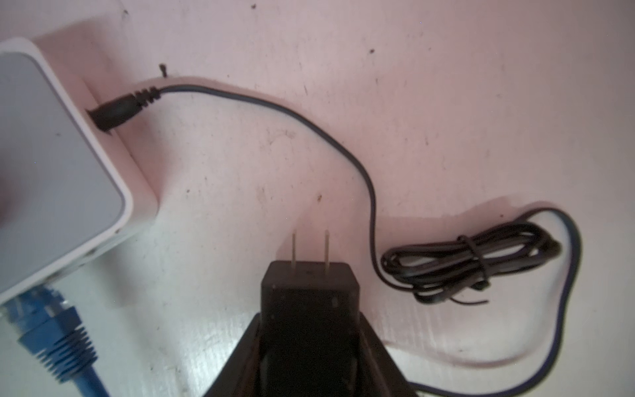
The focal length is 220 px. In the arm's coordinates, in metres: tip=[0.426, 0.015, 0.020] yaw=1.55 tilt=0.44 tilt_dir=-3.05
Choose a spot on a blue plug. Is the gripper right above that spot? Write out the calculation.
Blue plug: at (47, 323)
Going straight down, the gripper lands at: (302, 325)
Gap right in the image ≈ -0.107 m
Gap up in the image ≈ 0.003 m
Image right, in the arm's axes = (cos(yaw), sin(yaw)) = (cos(1.55), sin(1.55)) = (0.021, 1.000)
Image up, in the arm's axes = (-sin(yaw), cos(yaw)) = (-1.000, 0.021)
Move = gap right · image right + gap up · image up = -0.107 · (0.021, 1.000) + 0.003 · (-1.000, 0.021) = (-0.005, -0.107) m
Goal = tip + move = (0.426, 0.015) + (-0.005, -0.107) = (0.421, -0.092) m
Distance to move = √((-0.005)² + (-0.107)²) = 0.107 m
Lined up (within 0.02 m)? 0.107 ≥ 0.02, so no
